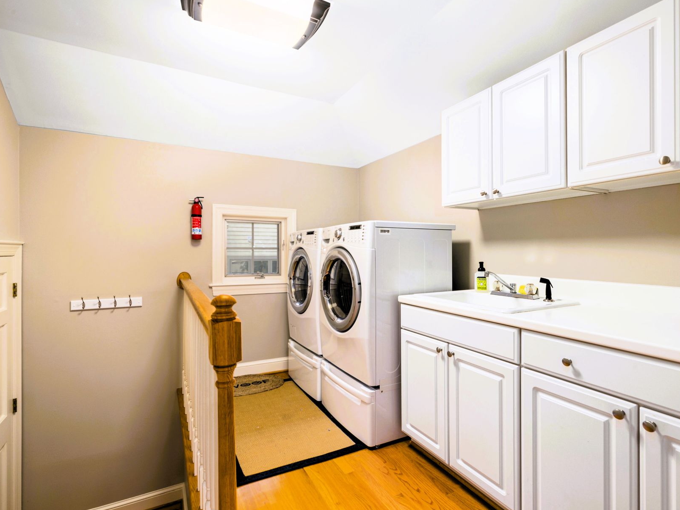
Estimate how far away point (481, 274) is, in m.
2.29
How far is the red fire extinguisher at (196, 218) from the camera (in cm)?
296.1
